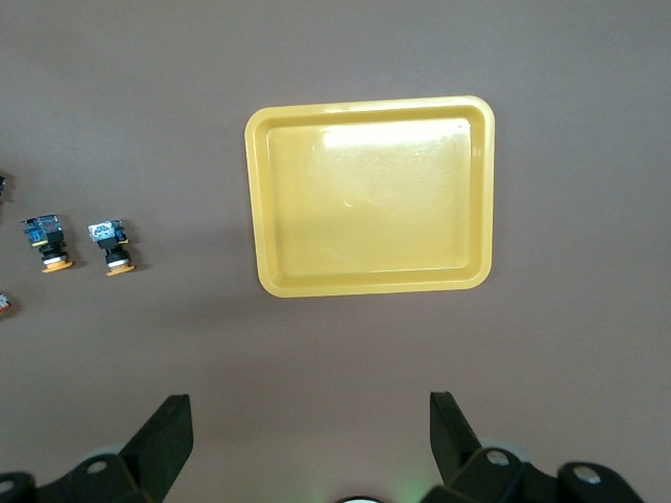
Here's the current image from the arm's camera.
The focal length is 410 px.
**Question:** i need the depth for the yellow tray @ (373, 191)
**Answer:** 58.0 centimeters.

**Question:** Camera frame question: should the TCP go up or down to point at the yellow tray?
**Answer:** Up.

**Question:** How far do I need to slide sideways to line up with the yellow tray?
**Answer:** Right 6.6 centimeters.

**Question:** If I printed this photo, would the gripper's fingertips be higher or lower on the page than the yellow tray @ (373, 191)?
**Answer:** Lower.

